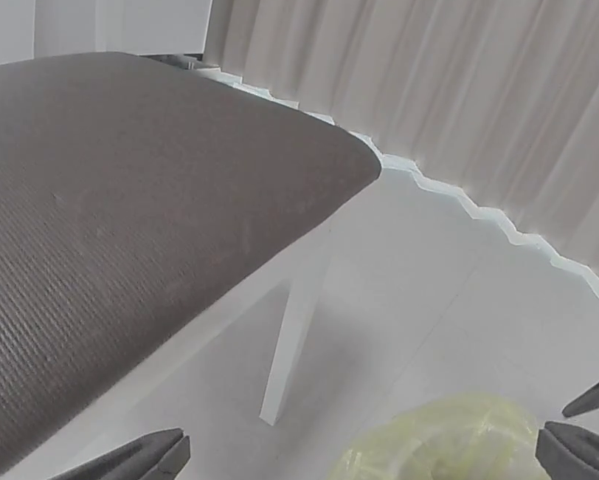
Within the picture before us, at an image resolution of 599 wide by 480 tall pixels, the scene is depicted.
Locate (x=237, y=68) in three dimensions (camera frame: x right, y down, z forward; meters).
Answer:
(-0.343, -0.899, 1.924)

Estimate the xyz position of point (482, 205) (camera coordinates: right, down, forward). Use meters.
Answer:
(0.700, -0.135, 1.365)

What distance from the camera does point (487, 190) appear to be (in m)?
1.327

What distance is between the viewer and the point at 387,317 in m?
0.802

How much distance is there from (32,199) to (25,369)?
0.301ft

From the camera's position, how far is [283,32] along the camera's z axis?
5.454ft

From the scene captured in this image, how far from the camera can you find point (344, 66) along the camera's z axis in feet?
5.158

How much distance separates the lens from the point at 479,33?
3.780 feet

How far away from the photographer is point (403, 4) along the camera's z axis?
4.317 ft

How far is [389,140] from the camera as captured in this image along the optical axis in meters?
1.534

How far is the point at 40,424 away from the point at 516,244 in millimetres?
1428

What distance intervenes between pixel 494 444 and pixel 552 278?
1.015m

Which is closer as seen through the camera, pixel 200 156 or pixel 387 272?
pixel 200 156

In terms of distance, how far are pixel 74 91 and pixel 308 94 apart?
151.4 cm

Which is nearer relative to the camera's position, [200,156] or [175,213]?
[175,213]

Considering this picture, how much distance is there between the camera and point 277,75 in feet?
5.756

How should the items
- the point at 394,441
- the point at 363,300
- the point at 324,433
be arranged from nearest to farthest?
the point at 394,441, the point at 324,433, the point at 363,300

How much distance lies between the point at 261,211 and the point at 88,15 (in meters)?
1.777

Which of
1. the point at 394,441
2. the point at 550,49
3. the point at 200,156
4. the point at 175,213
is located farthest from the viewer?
the point at 550,49

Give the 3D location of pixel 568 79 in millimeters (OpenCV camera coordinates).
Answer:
(901, -559, 1049)

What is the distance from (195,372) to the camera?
1.973 ft

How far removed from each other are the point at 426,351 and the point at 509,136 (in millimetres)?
907
